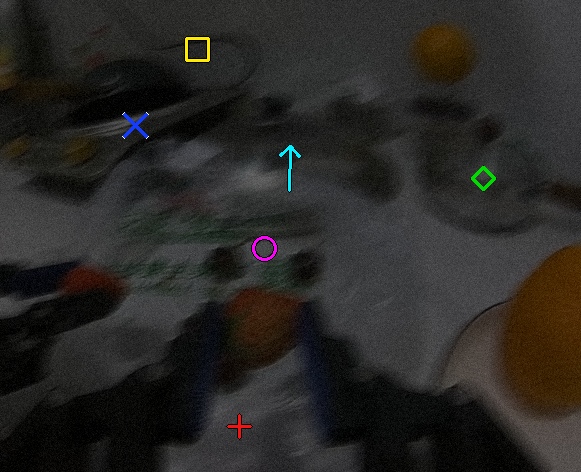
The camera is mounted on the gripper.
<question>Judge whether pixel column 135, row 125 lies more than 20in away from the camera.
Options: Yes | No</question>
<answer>No</answer>
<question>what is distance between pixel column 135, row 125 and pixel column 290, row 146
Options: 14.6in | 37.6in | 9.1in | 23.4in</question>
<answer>9.1in</answer>
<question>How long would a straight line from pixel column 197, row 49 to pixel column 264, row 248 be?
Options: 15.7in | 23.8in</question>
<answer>23.8in</answer>
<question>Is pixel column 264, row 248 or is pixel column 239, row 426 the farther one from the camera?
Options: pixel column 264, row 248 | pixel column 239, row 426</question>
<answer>pixel column 264, row 248</answer>
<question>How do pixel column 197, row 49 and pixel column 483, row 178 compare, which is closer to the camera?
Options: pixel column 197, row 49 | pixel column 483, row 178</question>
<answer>pixel column 483, row 178</answer>
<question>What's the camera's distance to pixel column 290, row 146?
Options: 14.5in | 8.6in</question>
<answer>14.5in</answer>
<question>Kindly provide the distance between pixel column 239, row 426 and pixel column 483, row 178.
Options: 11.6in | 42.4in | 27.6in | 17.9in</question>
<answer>11.6in</answer>
